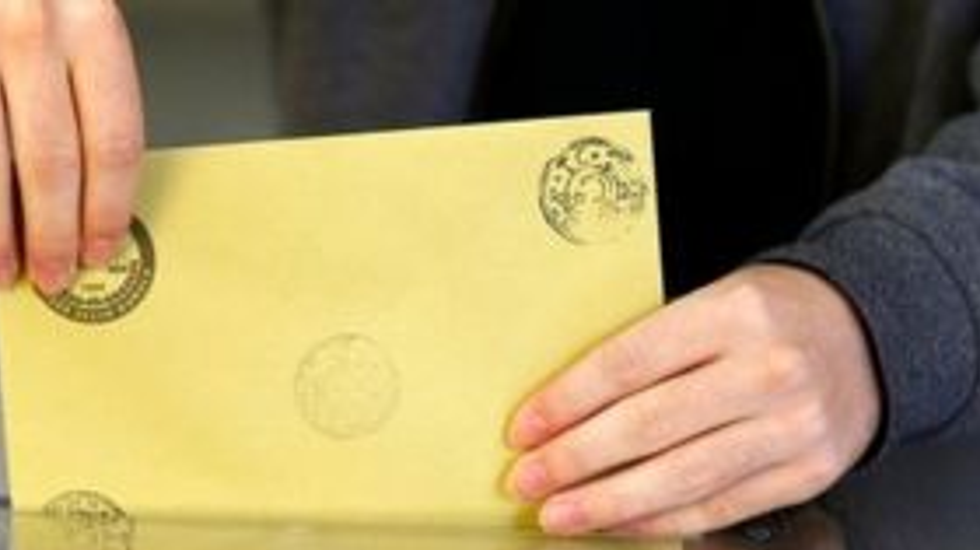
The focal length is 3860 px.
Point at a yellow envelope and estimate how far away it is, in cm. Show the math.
Pixel: (330, 324)
Endpoints: (8, 429), (652, 211)
Span in pixels = √((652 - 8)² + (429 - 211)²) = 680 px
Real span ≈ 20.0 cm
Depth = focal length × real span / span in pixels = 3860 × 20.0 / 680 = 113.5 cm
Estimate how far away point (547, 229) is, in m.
1.125
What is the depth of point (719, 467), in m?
1.168
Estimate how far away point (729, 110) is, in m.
1.482
